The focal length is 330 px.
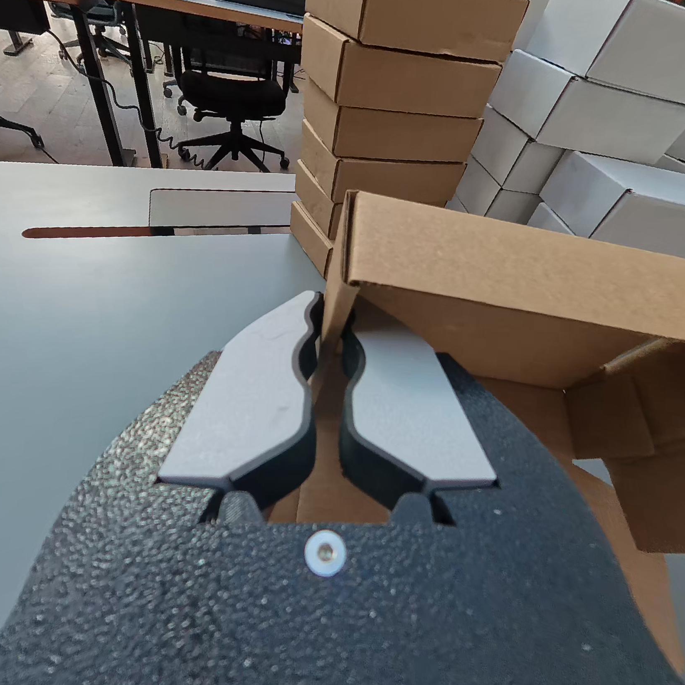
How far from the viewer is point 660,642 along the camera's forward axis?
0.163 m

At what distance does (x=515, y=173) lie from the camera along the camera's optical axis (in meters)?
0.367

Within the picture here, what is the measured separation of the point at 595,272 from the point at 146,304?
0.329 metres

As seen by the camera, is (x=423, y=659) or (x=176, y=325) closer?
(x=423, y=659)

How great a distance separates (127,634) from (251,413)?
0.129 ft

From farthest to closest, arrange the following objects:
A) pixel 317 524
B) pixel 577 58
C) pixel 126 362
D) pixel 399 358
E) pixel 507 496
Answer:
1. pixel 577 58
2. pixel 126 362
3. pixel 317 524
4. pixel 399 358
5. pixel 507 496

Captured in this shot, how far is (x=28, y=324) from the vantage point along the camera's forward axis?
264 mm

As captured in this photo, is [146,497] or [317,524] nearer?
[146,497]

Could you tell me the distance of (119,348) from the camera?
268 mm

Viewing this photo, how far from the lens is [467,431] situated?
74 millimetres

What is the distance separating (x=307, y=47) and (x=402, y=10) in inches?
4.11

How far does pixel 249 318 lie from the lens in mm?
319

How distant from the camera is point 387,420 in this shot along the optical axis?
0.248 feet

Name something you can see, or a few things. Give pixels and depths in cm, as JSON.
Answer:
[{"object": "grey table", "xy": [58, 334], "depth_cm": 26.4}, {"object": "brown cardboard box", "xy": [512, 270], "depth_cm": 9.2}]

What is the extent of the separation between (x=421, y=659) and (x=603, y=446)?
7.31 inches

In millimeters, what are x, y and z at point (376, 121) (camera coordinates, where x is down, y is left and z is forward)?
(-196, -29, 285)

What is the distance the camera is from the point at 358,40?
231 millimetres

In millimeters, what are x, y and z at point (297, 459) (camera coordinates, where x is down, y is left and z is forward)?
(24, 10, 72)
